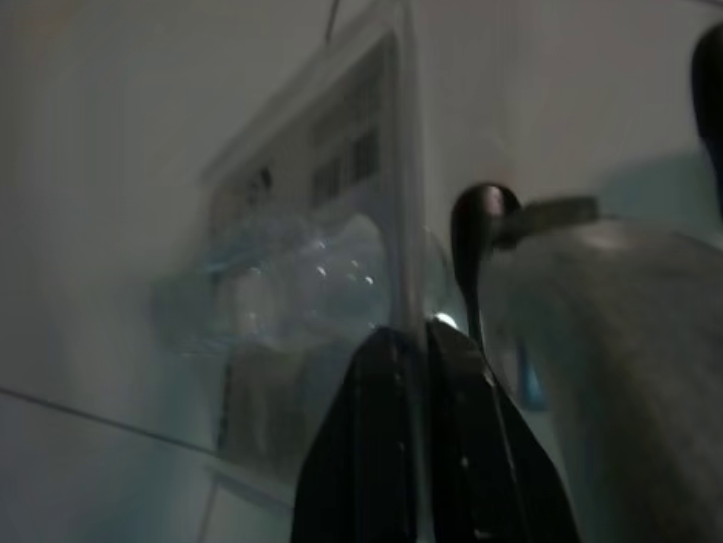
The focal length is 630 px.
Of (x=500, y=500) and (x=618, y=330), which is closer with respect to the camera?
(x=500, y=500)

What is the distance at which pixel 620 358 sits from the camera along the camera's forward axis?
5.99 inches

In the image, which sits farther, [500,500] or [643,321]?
[643,321]

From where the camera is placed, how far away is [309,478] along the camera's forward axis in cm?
8.9

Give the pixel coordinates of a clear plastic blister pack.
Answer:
(315, 263)

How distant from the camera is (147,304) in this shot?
2.308 feet

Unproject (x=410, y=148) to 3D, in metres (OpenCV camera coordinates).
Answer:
(0.011, -0.027, 0.138)

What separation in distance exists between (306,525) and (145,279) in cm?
66.1

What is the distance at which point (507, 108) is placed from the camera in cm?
62.5

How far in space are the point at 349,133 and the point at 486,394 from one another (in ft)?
0.312

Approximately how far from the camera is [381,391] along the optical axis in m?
0.085

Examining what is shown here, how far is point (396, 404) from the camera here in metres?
0.084

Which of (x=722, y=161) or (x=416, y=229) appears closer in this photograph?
(x=416, y=229)

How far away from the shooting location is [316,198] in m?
0.172

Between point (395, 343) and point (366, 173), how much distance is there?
0.197ft

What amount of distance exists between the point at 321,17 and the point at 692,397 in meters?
0.559

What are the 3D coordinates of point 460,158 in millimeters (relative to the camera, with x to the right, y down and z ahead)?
(99, -114, 632)

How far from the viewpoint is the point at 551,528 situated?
0.069m
